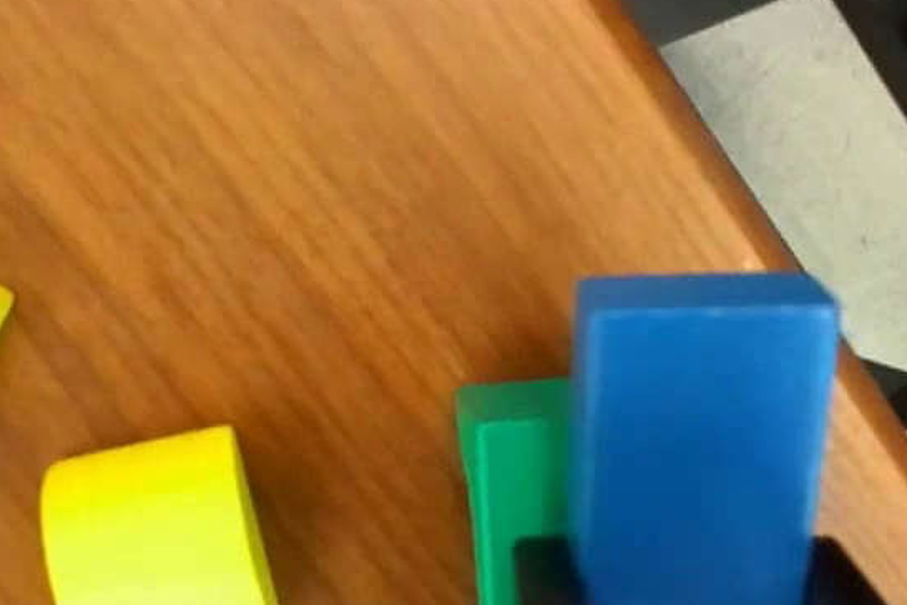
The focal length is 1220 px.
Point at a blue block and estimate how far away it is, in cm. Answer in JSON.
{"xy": [703, 431], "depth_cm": 15.2}
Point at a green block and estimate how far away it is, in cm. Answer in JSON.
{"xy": [514, 504], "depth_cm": 17.3}
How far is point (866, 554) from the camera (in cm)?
22.7
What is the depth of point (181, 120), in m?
0.196
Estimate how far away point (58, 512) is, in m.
0.191
